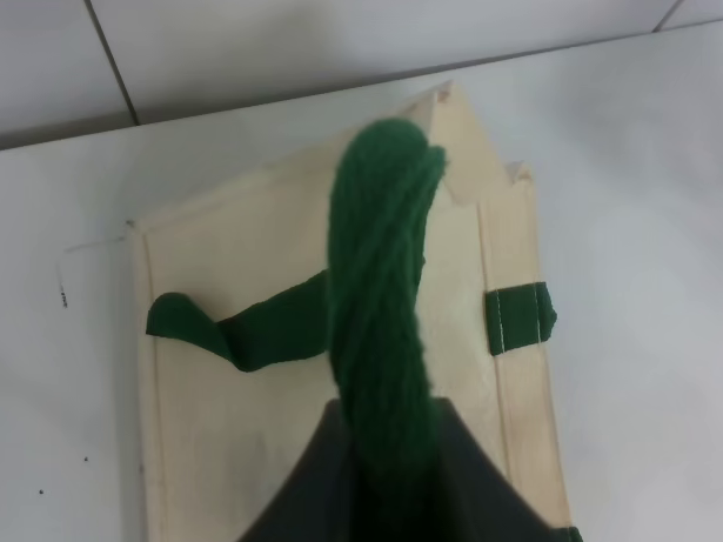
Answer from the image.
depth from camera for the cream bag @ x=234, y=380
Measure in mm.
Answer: approximately 422 mm
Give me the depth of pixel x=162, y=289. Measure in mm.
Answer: approximately 441 mm
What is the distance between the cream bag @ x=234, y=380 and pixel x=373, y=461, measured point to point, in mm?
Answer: approximately 343 mm
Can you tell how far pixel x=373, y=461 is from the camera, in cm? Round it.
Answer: approximately 9 cm
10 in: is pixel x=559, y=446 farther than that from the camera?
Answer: yes
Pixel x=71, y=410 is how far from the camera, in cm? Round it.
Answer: approximately 42 cm
